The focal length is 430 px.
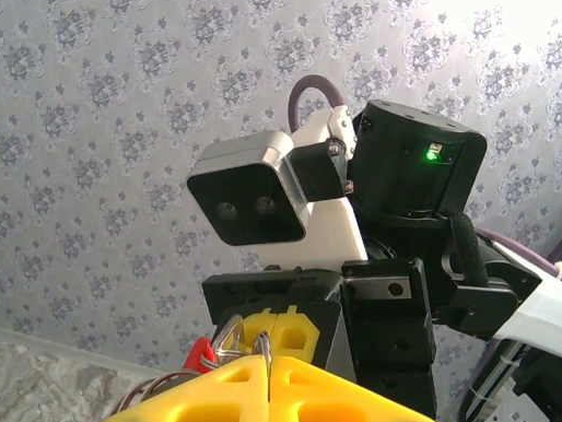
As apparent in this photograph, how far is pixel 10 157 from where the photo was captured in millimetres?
624

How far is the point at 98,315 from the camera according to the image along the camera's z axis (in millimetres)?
740

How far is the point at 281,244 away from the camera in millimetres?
202

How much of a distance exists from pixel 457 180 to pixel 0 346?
714mm

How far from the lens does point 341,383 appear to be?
0.077 meters

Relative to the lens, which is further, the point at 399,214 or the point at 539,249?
the point at 539,249

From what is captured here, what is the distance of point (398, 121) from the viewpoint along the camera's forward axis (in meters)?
0.234

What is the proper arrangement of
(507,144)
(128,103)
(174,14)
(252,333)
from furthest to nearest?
(507,144) > (128,103) > (174,14) > (252,333)

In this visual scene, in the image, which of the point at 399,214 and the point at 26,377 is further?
the point at 26,377

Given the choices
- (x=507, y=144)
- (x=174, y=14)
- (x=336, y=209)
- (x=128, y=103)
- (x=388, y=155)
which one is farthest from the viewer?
(x=507, y=144)

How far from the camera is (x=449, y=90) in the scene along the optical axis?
2.026 ft

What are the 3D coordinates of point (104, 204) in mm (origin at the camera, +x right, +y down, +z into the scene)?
(-277, -9, 661)

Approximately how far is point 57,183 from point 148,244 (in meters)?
0.167

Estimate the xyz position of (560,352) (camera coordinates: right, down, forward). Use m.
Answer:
(0.228, 0.116, 0.354)

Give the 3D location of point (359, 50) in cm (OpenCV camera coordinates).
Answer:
(10.6, -21.8, 59.1)

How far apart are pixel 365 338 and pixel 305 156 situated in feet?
0.277

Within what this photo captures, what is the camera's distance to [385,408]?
68 millimetres

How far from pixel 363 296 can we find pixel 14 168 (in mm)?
633

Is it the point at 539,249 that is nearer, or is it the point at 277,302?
the point at 277,302

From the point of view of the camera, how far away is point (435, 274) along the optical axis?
265 millimetres

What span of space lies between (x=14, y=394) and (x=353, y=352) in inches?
23.96

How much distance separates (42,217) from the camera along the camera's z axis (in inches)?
26.13

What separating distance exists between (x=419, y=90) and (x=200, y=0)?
1.057 ft
